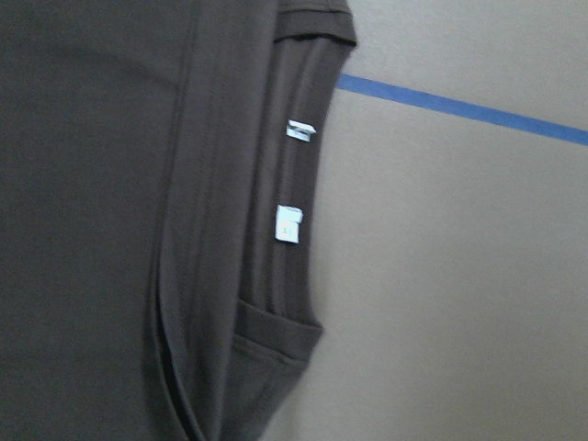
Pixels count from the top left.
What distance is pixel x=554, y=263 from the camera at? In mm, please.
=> Around 267 millimeters
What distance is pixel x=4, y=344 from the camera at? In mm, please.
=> Around 199 millimeters
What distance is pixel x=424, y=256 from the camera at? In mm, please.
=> Around 250 millimeters
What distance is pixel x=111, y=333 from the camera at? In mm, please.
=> Around 210 millimeters
